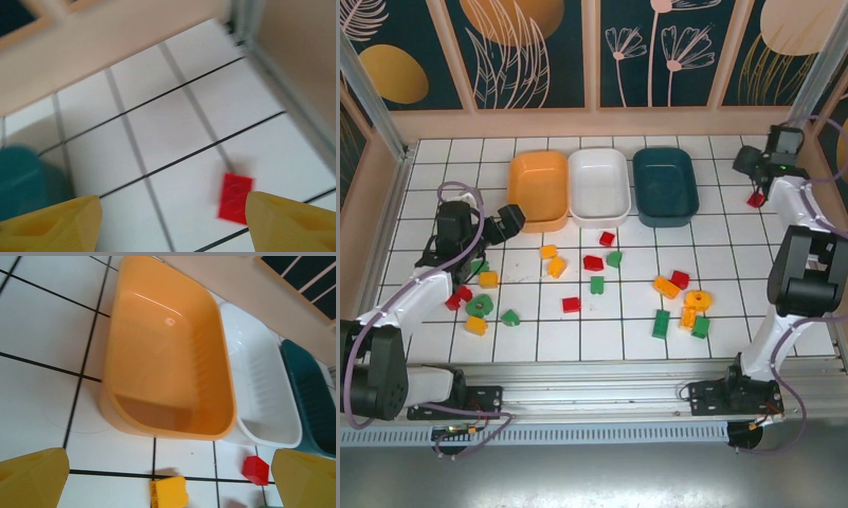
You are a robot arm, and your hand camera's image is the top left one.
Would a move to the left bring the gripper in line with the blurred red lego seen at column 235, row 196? No.
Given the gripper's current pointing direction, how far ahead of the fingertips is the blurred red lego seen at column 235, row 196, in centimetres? 9.5 cm.
